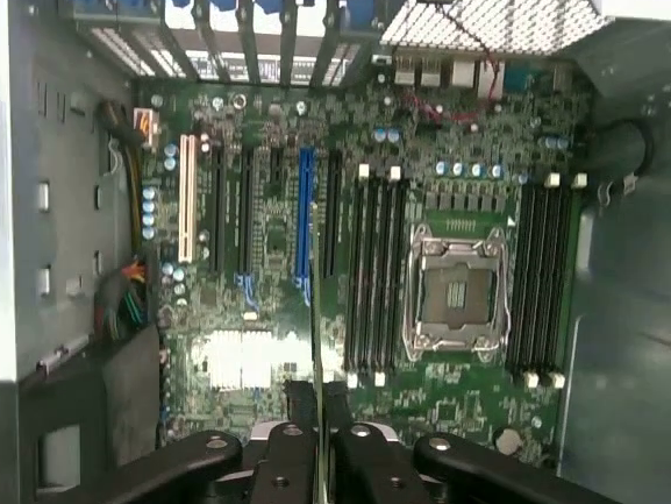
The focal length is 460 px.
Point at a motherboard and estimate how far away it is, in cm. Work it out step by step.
Position in the image: (434, 186)
Edges: (143, 237), (571, 265)
Span in the image = √((571 − 143)² + (265 − 237)²) = 429 px
Physical span ≈ 31.8 cm
Depth = focal length × physical span / span in the image = 460 × 31.8 / 429 = 34.1 cm
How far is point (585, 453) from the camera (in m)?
0.328
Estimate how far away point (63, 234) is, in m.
0.225
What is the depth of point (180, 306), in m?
0.335
